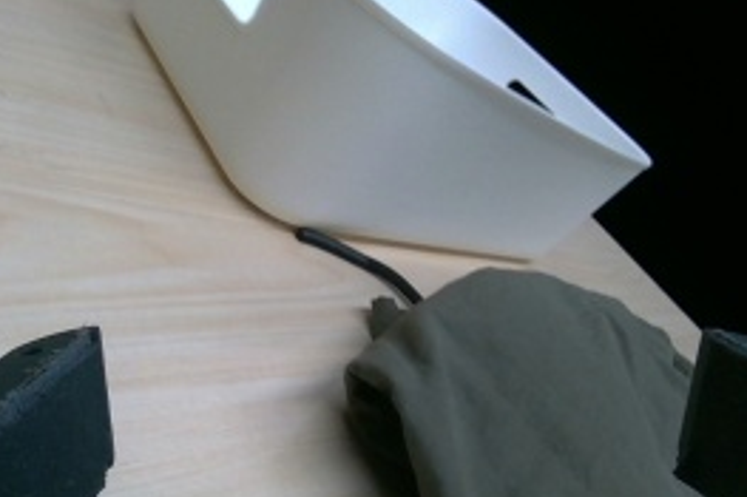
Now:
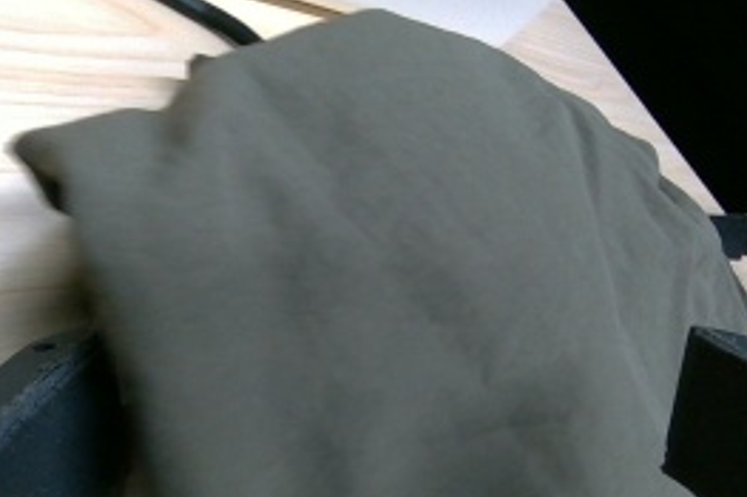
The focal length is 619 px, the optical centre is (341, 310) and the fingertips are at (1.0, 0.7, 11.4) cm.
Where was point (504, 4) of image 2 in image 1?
[549, 230]
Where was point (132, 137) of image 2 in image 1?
[402, 359]
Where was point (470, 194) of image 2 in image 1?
[567, 381]
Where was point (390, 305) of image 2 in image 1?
[531, 445]
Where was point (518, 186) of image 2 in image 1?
[593, 373]
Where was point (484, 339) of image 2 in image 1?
[583, 463]
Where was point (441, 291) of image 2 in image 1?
[557, 436]
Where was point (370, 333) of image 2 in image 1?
[527, 462]
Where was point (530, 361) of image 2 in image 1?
[610, 475]
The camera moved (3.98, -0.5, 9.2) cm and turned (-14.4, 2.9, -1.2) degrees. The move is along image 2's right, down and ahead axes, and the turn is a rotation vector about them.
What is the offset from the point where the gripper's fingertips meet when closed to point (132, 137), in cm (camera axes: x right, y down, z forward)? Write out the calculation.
Same point in image 1: (402, 359)
Lens distortion: small
Without the rotation = (402, 359) rotated by (14.4, -2.9, 1.2) degrees = (371, 203)
Disparity in x = 371 − 132 = 239 px
Pixels from centre = 371 − 341 = 30 px
Depth = (focal length × move right − pixels from centre × move ahead) / disparity = (619 × 3.98 − 30 × 9.2) / 239 = (2463.62 − 276) / 239 = 2187.62 / 239 = 9.2 cm
Right of the camera = (x − centre x) × depth / focal length = (132 − 341) × 9.2 / 619 = -3.1 cm
Down from the camera = (y − centre y) × depth / focal length = (137 − 310) × 9.2 / 619 = -2.6 cm
From the fingertips = (right, down, depth) − fingertips = (-3.1, -2.6, 9.2) − (1.0, 0.7, 11.4) = (-4.1, -3.3, -2.2) cm
Between the fingers? no
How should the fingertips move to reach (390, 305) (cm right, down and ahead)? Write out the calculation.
Same point in image 1: (531, 445)
Lens distortion: small
Without the rotation = (531, 445) rotated by (14.4, -2.9, 1.2) degrees = (492, 290)
Disparity in x = 492 − 390 = 102 px
Pixels from centre = 492 − 341 = 151 px
Depth = (focal length × move right − pixels from centre × move ahead) / disparity = (619 × 3.98 − 151 × 9.2) / 102 = (2463.62 − 1389.2) / 102 = 1074.42 / 102 = 10.5 cm
Right of the camera = (x − centre x) × depth / focal length = (390 − 341) × 10.5 / 619 = 0.8 cm
Down from the camera = (y − centre y) × depth / focal length = (305 − 310) × 10.5 / 619 = -0.1 cm
From the fingertips = (right, down, depth) − fingertips = (0.8, -0.1, 10.5) − (1.0, 0.7, 11.4) = (-0.2, -0.8, -0.9) cm
Between the fingers? maybe
